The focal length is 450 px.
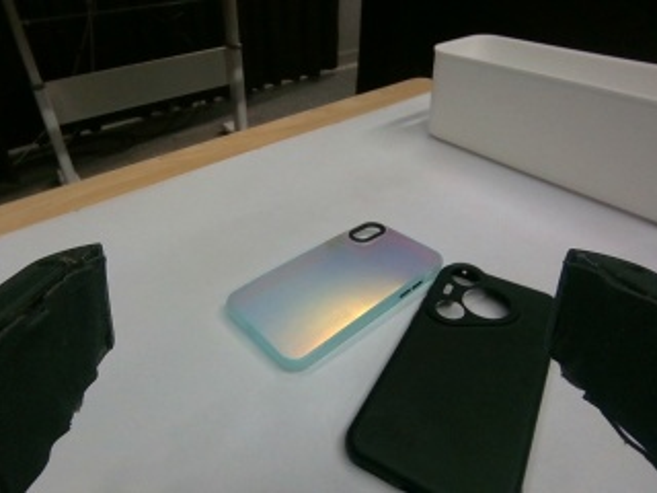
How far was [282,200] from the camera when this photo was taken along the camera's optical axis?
1.308ft

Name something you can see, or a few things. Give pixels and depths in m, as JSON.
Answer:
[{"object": "iridescent phone case", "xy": [335, 294], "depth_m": 0.290}, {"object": "black phone case", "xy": [452, 383], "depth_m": 0.239}, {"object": "long white bin", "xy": [582, 124], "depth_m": 0.389}]

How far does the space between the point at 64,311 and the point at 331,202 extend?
13.25 inches

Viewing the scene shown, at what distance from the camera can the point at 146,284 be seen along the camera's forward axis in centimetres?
30.2

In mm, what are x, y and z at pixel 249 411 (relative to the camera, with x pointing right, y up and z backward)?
(-42, -86, -229)

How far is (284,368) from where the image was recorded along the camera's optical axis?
253 millimetres

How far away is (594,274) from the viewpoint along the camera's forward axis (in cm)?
8.3

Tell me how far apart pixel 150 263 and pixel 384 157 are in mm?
266

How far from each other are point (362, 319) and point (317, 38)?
100.47 inches

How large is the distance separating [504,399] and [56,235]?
0.342 m

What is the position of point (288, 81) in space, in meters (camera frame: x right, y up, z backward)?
(-0.234, 0.948, -2.536)

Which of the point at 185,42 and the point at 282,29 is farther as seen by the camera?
the point at 282,29

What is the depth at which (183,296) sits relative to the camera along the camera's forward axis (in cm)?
29.4

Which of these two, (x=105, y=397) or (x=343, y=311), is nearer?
(x=105, y=397)

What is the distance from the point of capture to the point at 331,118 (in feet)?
1.994

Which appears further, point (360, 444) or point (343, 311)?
point (343, 311)

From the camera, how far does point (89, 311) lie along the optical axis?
0.077 metres

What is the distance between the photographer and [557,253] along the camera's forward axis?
350 mm
